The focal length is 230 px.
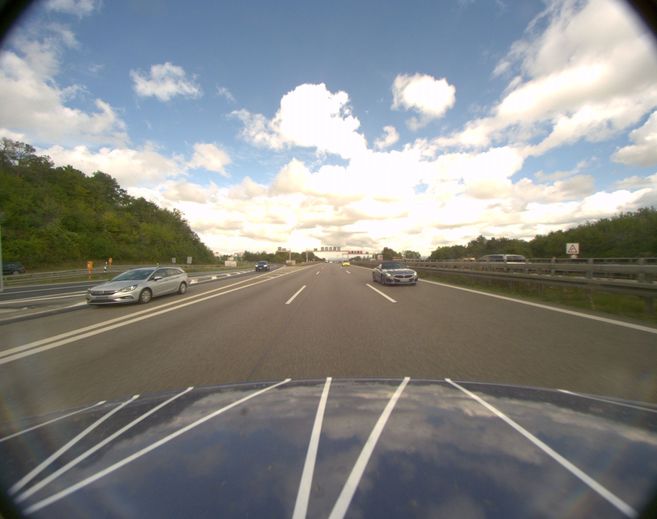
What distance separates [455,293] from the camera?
10.1 m

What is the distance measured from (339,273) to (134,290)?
19243mm

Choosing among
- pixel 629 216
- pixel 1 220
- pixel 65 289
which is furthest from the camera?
pixel 629 216

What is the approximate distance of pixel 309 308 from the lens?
793 centimetres

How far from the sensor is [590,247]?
68133mm

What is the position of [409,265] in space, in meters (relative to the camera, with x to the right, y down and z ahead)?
(8.31, 0.38, 23.92)

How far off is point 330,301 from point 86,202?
61.6m

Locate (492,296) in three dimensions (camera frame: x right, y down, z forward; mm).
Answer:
(6495, 1368, 9212)

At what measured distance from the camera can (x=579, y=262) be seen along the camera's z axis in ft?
28.9

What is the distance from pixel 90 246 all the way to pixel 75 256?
13.3 ft

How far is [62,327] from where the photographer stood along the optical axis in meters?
6.60

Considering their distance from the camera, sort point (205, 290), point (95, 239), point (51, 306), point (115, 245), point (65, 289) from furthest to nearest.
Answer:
point (115, 245) > point (95, 239) > point (65, 289) > point (205, 290) > point (51, 306)

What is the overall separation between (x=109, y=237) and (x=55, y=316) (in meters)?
53.2

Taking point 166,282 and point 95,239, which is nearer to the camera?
point 166,282

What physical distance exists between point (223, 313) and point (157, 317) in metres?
2.03

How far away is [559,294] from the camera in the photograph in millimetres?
8481

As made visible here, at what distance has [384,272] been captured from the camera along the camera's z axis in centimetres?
1511

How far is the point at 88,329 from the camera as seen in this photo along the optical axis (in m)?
6.25

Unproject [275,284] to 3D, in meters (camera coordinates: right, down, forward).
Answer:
(-3.85, 1.60, 16.51)

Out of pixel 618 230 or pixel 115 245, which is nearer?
pixel 115 245

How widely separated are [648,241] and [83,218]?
396ft

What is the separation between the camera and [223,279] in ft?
73.9

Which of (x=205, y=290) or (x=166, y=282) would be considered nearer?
(x=166, y=282)
